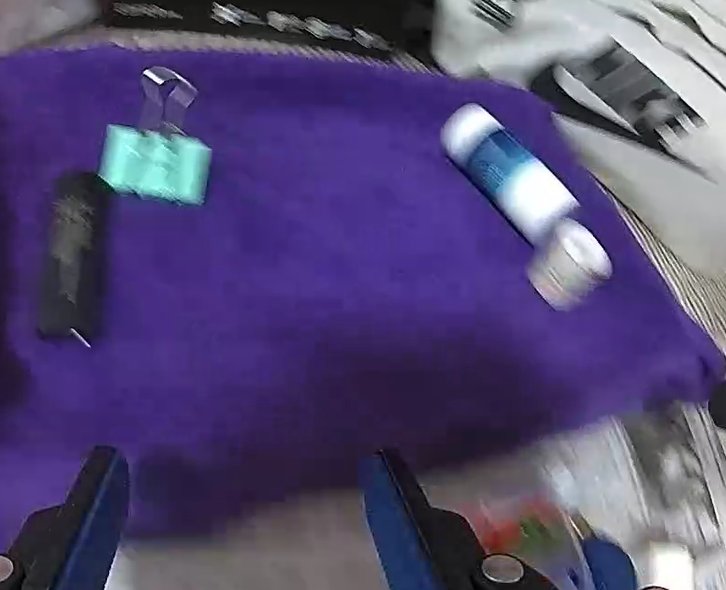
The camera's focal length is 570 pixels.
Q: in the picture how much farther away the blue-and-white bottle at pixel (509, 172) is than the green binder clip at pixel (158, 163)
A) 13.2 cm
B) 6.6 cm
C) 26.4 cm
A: B)
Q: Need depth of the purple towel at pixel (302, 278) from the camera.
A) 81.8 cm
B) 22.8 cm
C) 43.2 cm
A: B)
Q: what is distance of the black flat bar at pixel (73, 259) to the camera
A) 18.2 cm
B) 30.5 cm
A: A)
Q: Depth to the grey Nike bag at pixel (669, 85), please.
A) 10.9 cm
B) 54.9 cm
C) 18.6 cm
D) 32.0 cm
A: D)
